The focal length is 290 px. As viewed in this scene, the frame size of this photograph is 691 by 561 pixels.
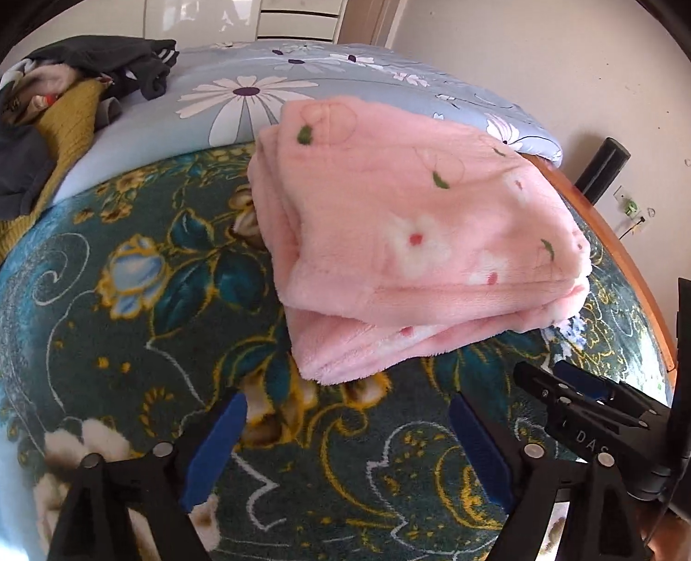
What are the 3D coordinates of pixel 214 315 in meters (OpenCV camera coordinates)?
(-0.085, 0.021, 0.170)

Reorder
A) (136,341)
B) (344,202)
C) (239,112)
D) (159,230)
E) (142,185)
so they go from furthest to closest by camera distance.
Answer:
(239,112), (142,185), (159,230), (136,341), (344,202)

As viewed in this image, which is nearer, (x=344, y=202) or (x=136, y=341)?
(x=344, y=202)

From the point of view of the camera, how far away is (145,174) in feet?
0.83

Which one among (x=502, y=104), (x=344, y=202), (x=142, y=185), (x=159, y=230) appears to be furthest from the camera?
(x=502, y=104)

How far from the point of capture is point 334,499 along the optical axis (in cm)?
11.6

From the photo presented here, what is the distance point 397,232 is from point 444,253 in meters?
0.02

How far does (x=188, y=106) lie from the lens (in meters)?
0.27

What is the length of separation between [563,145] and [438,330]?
179.5 cm

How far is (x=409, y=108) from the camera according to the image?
365mm

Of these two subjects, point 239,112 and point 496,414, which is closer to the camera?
point 496,414

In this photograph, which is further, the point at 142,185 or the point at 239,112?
the point at 239,112

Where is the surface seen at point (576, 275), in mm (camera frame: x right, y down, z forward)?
(191, -11, 179)

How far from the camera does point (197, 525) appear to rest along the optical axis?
0.302ft

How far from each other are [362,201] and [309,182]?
0.03 m

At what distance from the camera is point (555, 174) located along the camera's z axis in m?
0.52

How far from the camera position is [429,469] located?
0.13 meters

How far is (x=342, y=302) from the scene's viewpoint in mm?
114

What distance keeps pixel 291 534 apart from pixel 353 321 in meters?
0.12

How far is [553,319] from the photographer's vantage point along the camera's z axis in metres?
0.20

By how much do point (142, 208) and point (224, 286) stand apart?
0.470 ft

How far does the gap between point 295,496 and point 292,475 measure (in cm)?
1.2

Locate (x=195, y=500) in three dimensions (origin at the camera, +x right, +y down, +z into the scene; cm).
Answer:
(-4.3, 6.1, 5.4)
